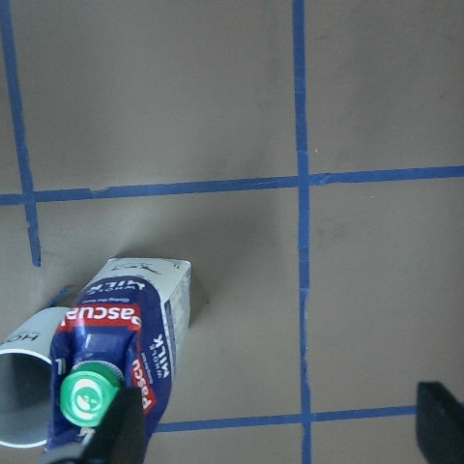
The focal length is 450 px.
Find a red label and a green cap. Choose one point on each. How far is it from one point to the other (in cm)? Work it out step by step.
Red label: at (99, 314), depth ≈ 25.2 cm
Green cap: at (90, 389), depth ≈ 23.1 cm
Difference in the image plane ≈ 3.5 cm
Depth difference = 25.2 − 23.1 = 2.1 cm
Distance = √(difference in the image plane² + depth difference²) = √(3.5² + 2.1²) = 4.1 cm
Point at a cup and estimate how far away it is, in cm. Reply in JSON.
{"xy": [4, 401], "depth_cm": 37.3}
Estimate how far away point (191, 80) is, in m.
0.39
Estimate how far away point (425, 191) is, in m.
0.41
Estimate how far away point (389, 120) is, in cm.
39.8
